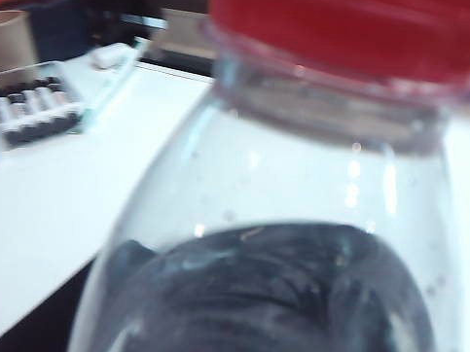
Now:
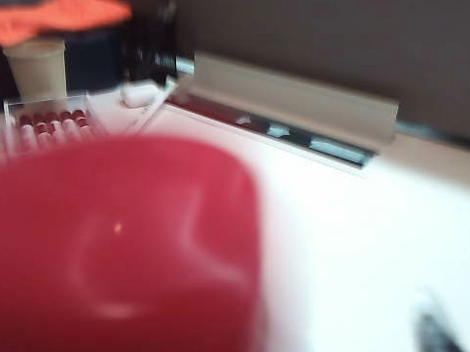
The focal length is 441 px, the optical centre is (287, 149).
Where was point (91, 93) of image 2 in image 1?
[62, 59]
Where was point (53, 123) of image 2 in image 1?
[23, 92]
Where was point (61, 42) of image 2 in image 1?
[23, 9]
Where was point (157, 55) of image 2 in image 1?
[122, 14]
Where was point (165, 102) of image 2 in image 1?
[139, 60]
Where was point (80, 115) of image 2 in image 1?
[51, 81]
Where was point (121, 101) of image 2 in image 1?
[92, 63]
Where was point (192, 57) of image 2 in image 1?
[158, 12]
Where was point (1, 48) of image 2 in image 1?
out of view
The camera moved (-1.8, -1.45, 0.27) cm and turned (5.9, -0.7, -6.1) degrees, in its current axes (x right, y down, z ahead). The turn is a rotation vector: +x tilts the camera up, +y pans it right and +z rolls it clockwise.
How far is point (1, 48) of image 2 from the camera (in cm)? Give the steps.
Same point in image 1: out of view, so can't triangulate
Depth ≈ 56.9 cm
